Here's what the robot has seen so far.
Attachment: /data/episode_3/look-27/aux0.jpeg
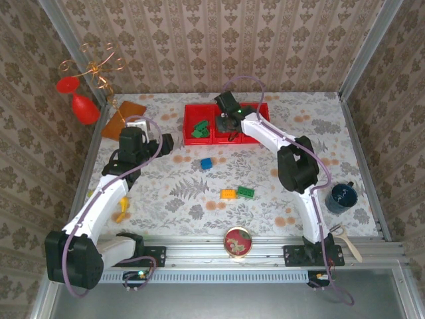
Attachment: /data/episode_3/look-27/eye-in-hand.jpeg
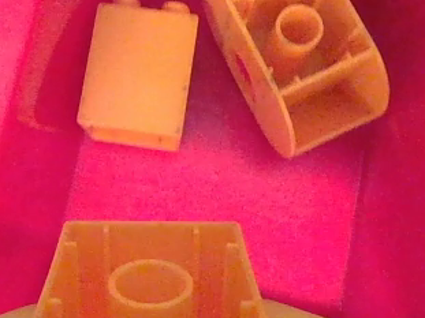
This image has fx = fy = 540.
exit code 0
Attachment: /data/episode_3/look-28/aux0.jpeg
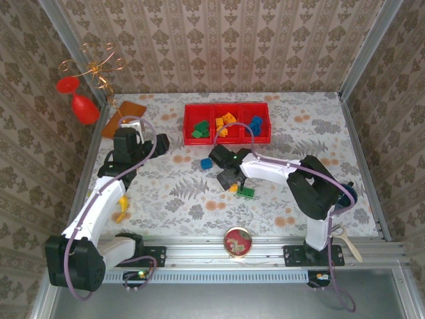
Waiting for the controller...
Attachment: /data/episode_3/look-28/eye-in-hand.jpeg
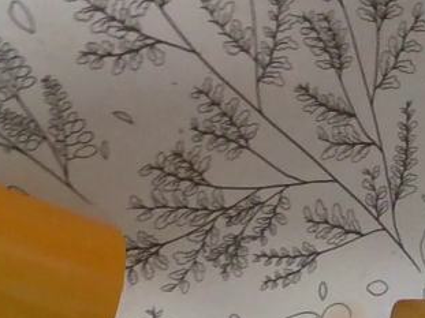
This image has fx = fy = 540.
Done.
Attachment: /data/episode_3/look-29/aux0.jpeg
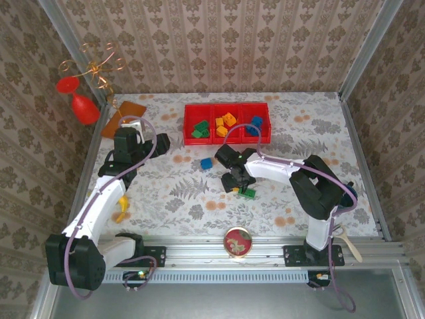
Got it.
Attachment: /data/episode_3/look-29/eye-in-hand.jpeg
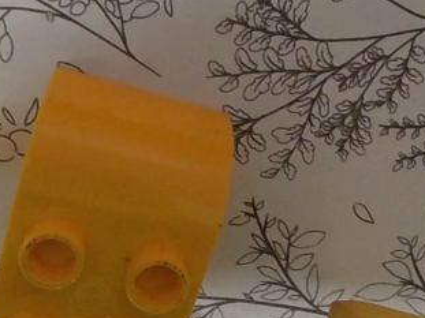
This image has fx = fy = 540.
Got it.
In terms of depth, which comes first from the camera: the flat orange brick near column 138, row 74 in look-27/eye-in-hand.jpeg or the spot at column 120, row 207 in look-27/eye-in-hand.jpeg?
flat orange brick near column 138, row 74 in look-27/eye-in-hand.jpeg
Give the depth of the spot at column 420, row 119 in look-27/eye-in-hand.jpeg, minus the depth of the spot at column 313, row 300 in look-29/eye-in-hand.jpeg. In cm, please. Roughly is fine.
4
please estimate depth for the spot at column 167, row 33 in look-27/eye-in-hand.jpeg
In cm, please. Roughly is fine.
16
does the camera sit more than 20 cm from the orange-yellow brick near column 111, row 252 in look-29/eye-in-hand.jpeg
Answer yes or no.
No.
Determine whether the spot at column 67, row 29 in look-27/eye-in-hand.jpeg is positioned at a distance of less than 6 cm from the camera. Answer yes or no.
No.
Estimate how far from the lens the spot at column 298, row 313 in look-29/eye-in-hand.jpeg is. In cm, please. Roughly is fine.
11
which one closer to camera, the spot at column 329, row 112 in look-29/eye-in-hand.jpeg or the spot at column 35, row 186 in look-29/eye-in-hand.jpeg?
spot at column 35, row 186 in look-29/eye-in-hand.jpeg
